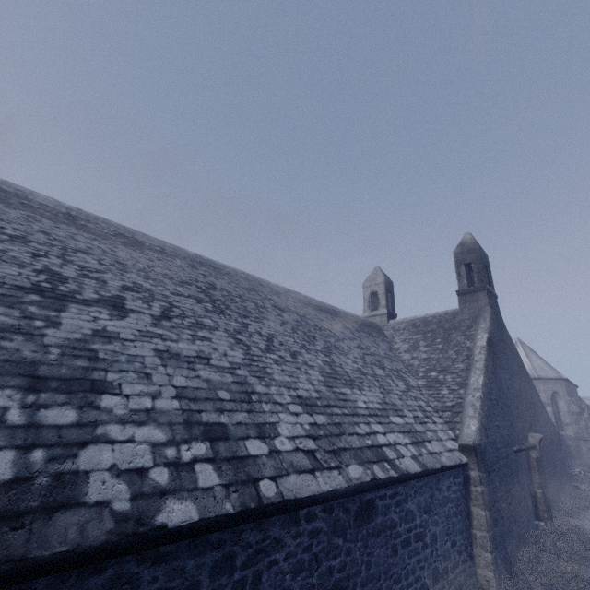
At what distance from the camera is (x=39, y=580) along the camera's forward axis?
227 cm

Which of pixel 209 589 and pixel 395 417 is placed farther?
pixel 395 417

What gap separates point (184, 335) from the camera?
18.9ft

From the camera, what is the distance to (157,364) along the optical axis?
459 cm

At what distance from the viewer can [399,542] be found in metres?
5.34

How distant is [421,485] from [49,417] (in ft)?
22.1

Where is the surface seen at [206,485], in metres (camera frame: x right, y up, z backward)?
(-0.99, -2.14, -3.31)

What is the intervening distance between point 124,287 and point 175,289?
1.40 m

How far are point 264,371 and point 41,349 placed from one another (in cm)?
363

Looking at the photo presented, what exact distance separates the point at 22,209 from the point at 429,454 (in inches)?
450

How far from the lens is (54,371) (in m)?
3.55

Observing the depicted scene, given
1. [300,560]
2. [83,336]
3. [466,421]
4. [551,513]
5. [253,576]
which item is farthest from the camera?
[551,513]

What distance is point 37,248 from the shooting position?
5938mm

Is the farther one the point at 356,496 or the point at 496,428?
the point at 496,428

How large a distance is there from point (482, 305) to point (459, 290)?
1324 millimetres

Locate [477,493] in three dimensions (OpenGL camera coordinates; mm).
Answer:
(4606, -5001, -7426)

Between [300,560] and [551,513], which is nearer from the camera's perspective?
[300,560]

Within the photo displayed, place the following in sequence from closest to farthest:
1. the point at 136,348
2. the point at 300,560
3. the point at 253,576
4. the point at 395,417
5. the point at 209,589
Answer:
1. the point at 209,589
2. the point at 253,576
3. the point at 300,560
4. the point at 136,348
5. the point at 395,417

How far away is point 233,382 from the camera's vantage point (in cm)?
526

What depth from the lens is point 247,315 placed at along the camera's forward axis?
843cm

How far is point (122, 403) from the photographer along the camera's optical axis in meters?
3.66

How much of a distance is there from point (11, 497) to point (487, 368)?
12229 millimetres

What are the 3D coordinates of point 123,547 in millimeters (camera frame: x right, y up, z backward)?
(-1457, -2137, -2500)
